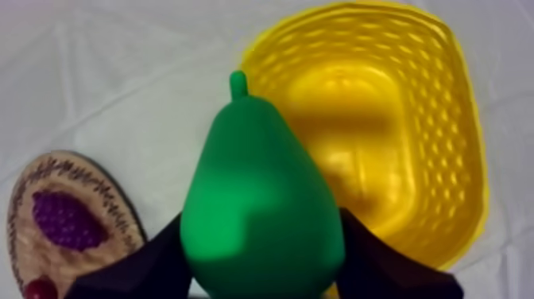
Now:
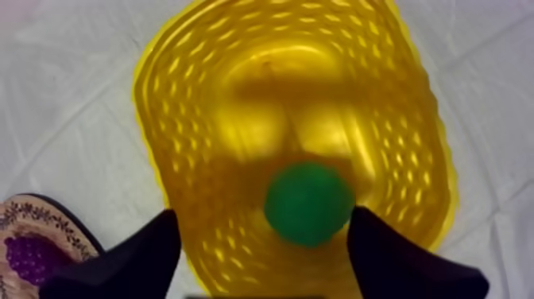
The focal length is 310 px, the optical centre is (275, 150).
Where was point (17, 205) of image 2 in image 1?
[56, 161]
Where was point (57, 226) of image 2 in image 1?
[96, 189]
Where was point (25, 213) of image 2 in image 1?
[63, 171]
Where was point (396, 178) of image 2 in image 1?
[433, 195]
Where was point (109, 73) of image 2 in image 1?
[185, 54]
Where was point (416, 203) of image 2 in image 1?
[449, 217]
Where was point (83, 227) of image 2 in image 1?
[126, 195]
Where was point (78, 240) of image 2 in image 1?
[116, 207]
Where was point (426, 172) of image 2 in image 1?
[462, 191]
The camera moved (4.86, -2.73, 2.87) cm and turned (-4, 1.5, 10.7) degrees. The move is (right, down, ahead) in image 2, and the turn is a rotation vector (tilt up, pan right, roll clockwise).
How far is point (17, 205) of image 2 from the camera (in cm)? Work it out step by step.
In image 1: (56, 161)
Lens distortion: too large to triangulate
Depth by eye ≈ 30.2 cm
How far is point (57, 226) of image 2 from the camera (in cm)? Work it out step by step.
In image 1: (96, 189)
Lens distortion: too large to triangulate
Depth by eye ≈ 29.5 cm
